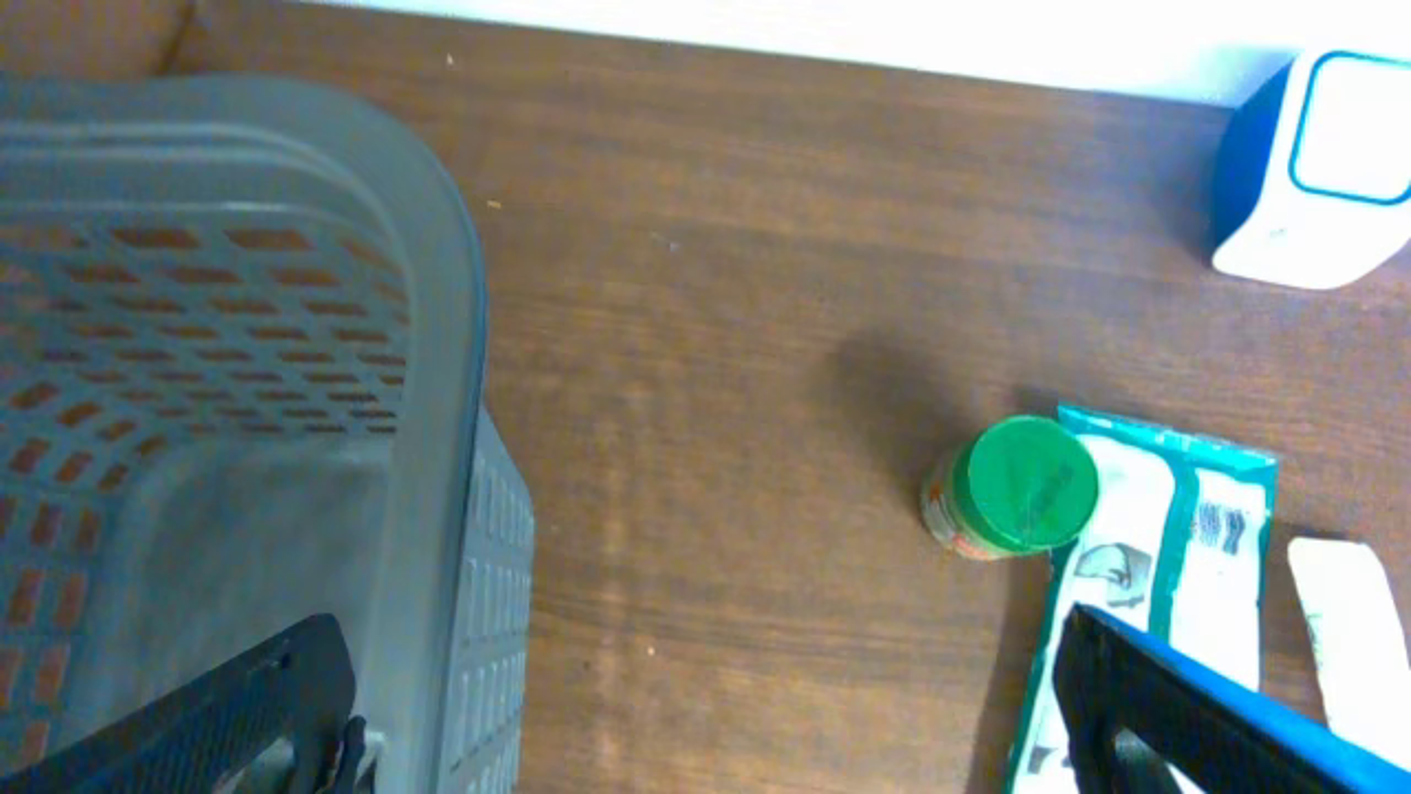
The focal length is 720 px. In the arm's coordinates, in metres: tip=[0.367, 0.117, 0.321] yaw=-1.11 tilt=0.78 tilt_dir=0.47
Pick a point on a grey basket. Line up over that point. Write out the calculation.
Grey basket: at (261, 477)
Spot straight below the gripper: (707, 639)
Offset right in the picture ≈ -0.261 m
Offset up in the picture ≈ 0.086 m
Picture right, in the arm's axes = (cos(yaw), sin(yaw)) = (cos(-1.11), sin(-1.11)) = (0.445, -0.896)
Picture up, in the arm's axes = (-sin(yaw), cos(yaw)) = (0.896, 0.445)
Move = offset right × picture right + offset up × picture up = -0.261 × (0.445, -0.896) + 0.086 × (0.896, 0.445) = (-0.039, 0.272) m
Target = tip + move = (0.367, 0.117) + (-0.039, 0.272) = (0.328, 0.389) m
Distance to move = √((-0.039)² + 0.272²) = 0.275 m
Already lined up (within 0.02 m)? 0.275 ≥ 0.02, so no
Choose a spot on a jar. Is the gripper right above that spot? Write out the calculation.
Jar: at (1010, 486)
Spot straight below the gripper: (707, 639)
Offset right in the picture ≈ 0.150 m
Offset up in the picture ≈ 0.073 m
Picture right, in the arm's axes = (cos(yaw), sin(yaw)) = (cos(-1.11), sin(-1.11)) = (0.445, -0.896)
Picture up, in the arm's axes = (-sin(yaw), cos(yaw)) = (0.896, 0.445)
Move = offset right × picture right + offset up × picture up = 0.150 × (0.445, -0.896) + 0.073 × (0.896, 0.445) = (0.132, -0.102) m
Target = tip + move = (0.367, 0.117) + (0.132, -0.102) = (0.499, 0.015) m
Distance to move = √(0.132² + (-0.102)²) = 0.167 m
Lined up (within 0.02 m)? 0.167 ≥ 0.02, so no
